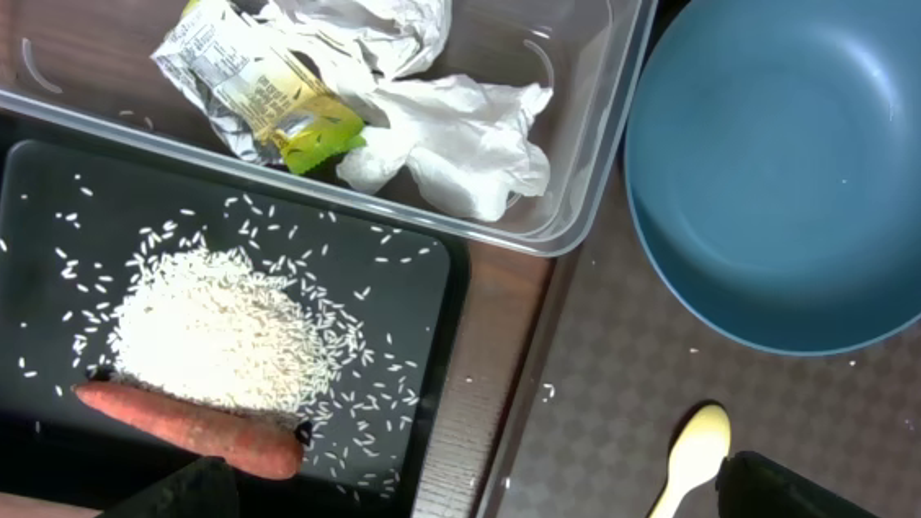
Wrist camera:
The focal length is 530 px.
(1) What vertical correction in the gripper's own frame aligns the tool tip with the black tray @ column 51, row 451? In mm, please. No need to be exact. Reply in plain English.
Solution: It's 144 mm down in the gripper's frame.
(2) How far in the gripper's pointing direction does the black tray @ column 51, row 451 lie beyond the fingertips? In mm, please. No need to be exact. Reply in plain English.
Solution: Still 162 mm.
